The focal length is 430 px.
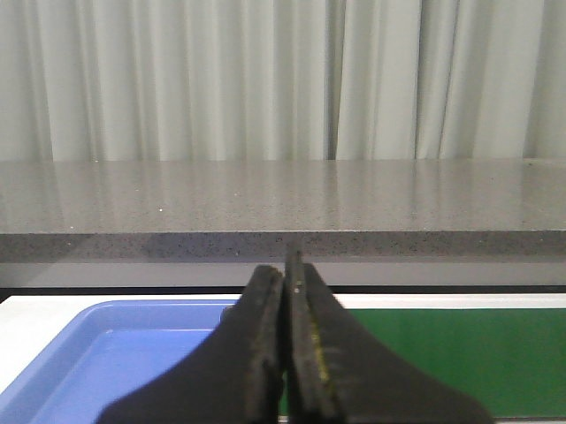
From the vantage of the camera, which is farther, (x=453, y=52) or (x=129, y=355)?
(x=453, y=52)

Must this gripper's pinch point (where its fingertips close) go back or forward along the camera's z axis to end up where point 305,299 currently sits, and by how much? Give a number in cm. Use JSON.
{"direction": "back", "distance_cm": 2.5}

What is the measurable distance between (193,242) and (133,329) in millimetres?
130

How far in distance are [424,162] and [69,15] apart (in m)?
0.906

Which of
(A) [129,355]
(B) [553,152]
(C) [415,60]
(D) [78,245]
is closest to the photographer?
(A) [129,355]

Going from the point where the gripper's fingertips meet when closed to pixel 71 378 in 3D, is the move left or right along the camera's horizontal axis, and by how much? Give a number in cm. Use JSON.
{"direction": "left", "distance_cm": 20.3}

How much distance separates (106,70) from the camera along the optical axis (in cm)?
103.3

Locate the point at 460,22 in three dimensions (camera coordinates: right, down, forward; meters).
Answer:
(0.405, -0.395, 1.010)

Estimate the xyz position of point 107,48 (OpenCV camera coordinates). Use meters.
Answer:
(-0.408, -0.340, 1.020)

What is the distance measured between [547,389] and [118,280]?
1.639 feet

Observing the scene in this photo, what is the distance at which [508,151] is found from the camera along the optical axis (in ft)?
3.608

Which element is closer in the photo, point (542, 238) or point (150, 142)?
point (542, 238)

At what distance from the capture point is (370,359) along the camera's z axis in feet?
0.226

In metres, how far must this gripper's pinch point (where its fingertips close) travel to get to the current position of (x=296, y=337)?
0.026

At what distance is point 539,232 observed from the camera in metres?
0.579

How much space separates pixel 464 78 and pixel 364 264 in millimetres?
664

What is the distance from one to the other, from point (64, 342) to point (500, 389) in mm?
389

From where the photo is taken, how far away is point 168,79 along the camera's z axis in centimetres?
104.1

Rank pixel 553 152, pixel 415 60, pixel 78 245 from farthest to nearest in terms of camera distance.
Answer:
1. pixel 553 152
2. pixel 415 60
3. pixel 78 245

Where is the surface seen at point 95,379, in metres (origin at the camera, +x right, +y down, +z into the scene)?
(-0.180, 0.177, 0.422)

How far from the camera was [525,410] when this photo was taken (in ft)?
0.988

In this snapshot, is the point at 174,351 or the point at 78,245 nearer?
the point at 174,351

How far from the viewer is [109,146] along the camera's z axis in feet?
3.524

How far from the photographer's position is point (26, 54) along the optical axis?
3.359 feet

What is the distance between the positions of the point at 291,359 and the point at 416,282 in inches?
21.72

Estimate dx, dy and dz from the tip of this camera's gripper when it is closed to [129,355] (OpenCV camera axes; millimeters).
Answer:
(-160, 135, 343)

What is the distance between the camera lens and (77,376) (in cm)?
42.6
